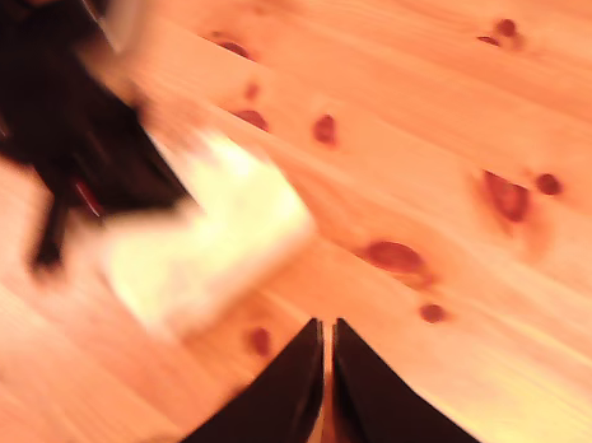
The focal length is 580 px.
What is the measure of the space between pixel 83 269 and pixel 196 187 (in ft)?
0.303

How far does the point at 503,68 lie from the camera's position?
398 mm

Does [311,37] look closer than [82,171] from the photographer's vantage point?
No

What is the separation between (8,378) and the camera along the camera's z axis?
0.371 m

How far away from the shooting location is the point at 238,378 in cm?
34.3

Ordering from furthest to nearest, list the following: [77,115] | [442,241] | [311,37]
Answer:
[311,37] → [442,241] → [77,115]

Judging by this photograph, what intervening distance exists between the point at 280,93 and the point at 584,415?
11.24 inches

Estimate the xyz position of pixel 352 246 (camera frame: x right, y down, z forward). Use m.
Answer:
(0.035, 0.016, 0.365)

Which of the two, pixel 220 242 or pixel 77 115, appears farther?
pixel 220 242

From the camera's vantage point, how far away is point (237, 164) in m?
0.409

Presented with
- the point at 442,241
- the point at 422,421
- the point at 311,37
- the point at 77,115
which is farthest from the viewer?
the point at 311,37

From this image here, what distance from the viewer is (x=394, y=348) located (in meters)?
0.333

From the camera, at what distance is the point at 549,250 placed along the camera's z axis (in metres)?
0.339

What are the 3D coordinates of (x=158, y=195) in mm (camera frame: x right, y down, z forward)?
(-83, -16, 352)

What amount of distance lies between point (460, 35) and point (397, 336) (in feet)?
0.748

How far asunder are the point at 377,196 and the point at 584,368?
155 millimetres

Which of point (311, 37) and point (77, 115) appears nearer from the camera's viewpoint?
point (77, 115)

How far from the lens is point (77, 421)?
351mm

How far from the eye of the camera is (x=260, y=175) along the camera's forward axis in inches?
15.80

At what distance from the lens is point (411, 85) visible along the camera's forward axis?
409mm

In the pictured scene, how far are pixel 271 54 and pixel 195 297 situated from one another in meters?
0.199

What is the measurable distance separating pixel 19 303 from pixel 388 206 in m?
0.251

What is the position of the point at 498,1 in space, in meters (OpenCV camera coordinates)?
(0.150, -0.163, 0.424)
